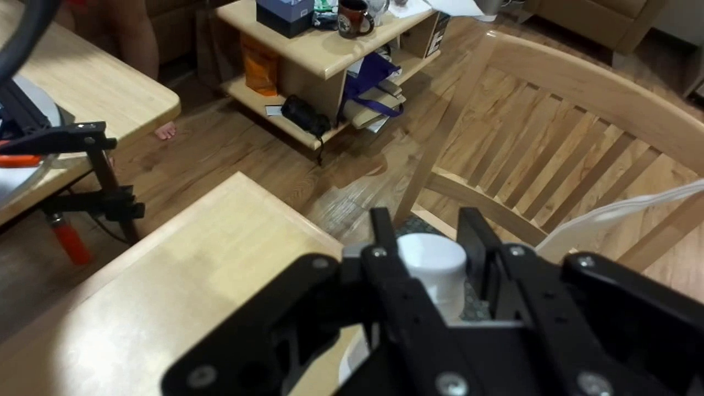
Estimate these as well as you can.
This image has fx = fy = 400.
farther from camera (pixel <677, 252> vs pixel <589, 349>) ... Pixel <677, 252>
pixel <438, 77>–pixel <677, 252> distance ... 1.25 m
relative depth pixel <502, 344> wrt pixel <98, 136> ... -0.33 m
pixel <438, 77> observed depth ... 2.05 m
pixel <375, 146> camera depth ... 1.65 m
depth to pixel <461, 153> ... 1.71 m
